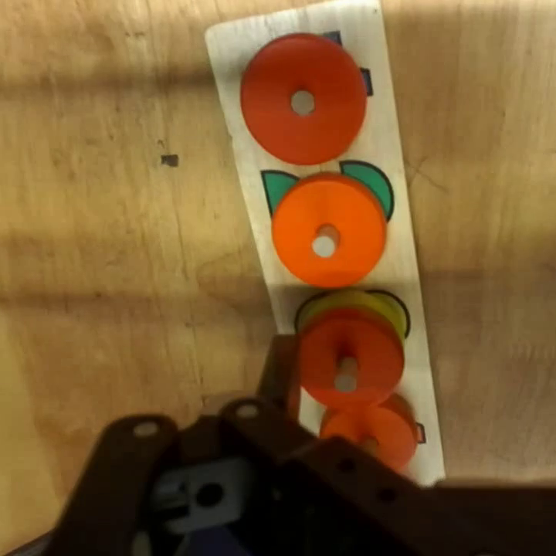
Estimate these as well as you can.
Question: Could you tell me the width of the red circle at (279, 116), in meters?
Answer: 0.036 meters

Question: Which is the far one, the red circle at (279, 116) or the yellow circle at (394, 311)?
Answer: The yellow circle

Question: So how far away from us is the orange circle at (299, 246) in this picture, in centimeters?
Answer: 17.8 centimeters

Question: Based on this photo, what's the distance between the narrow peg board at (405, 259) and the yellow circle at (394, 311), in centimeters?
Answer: 1.9 centimeters

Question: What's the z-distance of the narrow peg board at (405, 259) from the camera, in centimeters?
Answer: 19.7 centimeters

